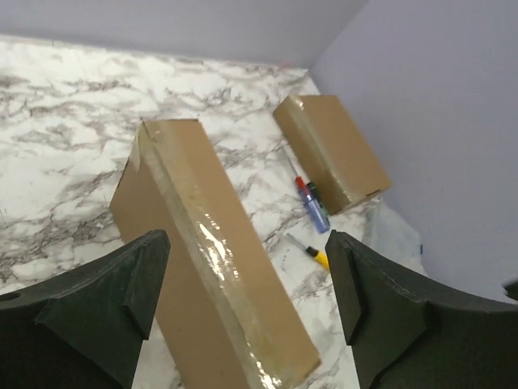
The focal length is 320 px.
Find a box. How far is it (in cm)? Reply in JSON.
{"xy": [337, 158], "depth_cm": 65.7}
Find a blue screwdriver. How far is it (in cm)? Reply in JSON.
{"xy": [320, 222], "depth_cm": 61.6}
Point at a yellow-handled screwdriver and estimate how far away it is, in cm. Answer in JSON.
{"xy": [317, 254], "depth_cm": 56.9}
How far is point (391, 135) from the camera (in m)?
0.787
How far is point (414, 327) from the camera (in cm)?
6.7
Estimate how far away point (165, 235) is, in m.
0.147
